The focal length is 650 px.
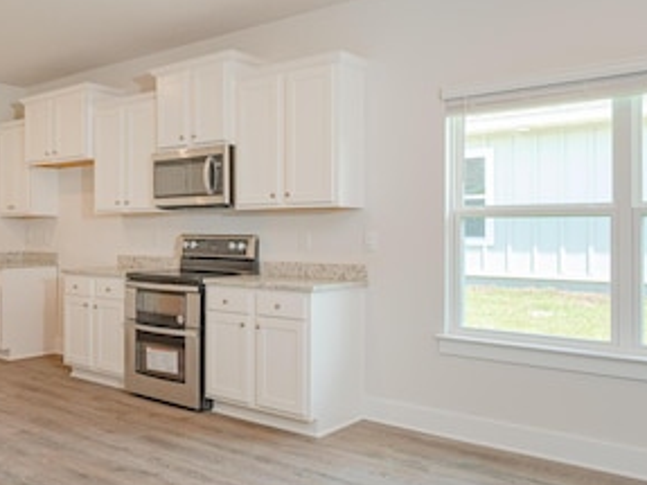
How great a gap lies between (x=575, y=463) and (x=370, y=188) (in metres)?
1.88

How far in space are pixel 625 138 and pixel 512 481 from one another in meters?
1.79

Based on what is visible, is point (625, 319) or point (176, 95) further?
point (176, 95)

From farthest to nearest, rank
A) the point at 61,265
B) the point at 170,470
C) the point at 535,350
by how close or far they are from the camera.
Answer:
the point at 61,265 → the point at 535,350 → the point at 170,470

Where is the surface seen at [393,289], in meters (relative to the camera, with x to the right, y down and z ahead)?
(0.40, 0.29, 4.20)

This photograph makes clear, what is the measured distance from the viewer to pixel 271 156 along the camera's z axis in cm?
428

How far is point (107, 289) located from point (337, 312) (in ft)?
6.13

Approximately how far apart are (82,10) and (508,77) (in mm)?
2686

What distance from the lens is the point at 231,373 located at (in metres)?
4.15

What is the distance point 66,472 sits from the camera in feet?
10.1

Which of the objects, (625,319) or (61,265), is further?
(61,265)

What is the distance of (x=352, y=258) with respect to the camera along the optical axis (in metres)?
4.36

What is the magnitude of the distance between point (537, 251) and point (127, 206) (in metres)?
2.97

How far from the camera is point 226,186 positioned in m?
4.43

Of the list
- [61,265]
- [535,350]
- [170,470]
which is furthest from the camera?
[61,265]

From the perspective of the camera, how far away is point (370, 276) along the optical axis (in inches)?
169

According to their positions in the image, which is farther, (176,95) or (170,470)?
(176,95)

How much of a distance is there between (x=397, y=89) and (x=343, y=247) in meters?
1.05

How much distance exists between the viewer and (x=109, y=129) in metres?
5.15

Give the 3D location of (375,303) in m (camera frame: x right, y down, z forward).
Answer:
(0.30, 0.39, 4.27)

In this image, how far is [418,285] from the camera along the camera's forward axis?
4.12 metres

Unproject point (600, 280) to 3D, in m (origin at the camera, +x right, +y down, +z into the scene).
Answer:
(1.39, 0.20, 3.70)

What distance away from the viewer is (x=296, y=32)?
4576 mm
